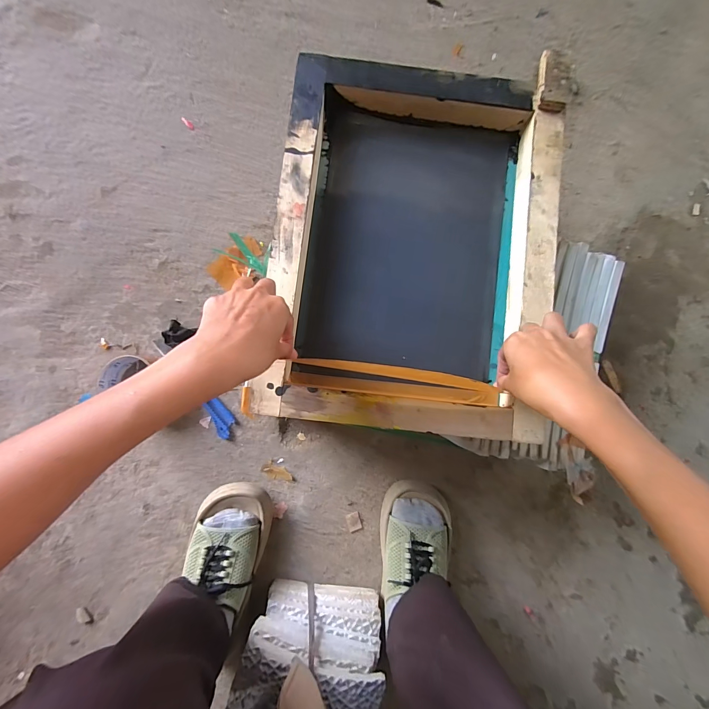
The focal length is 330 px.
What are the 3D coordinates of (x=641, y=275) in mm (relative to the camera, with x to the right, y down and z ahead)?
(491, -135, 571)

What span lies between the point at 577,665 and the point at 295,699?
47.7cm

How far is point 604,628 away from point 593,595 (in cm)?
5.4

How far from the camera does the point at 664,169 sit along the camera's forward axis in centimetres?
58.7

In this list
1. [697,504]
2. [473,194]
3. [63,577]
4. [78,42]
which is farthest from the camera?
[78,42]

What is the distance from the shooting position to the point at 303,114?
38.2cm

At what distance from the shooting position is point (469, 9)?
592 mm

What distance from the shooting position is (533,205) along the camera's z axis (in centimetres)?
38.0

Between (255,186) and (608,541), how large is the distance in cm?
79.7

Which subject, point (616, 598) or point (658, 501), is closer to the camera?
point (658, 501)

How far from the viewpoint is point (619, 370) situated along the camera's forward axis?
21.96 inches

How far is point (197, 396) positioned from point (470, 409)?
10.45 inches

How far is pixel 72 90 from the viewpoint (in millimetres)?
541

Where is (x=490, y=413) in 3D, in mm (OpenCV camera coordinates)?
(146, 63, 357)

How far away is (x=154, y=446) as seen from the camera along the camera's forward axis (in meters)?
0.511

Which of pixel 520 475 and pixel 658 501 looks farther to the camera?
pixel 520 475

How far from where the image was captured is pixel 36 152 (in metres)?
0.529

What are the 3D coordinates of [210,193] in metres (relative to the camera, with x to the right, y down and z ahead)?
(-0.234, -0.262, 0.543)

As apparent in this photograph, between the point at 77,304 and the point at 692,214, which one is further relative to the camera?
the point at 692,214

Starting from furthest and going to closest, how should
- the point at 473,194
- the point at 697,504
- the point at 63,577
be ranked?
1. the point at 63,577
2. the point at 473,194
3. the point at 697,504

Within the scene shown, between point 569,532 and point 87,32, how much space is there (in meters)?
1.124

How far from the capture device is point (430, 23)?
59.1 centimetres

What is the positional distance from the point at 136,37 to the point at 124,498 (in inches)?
29.36
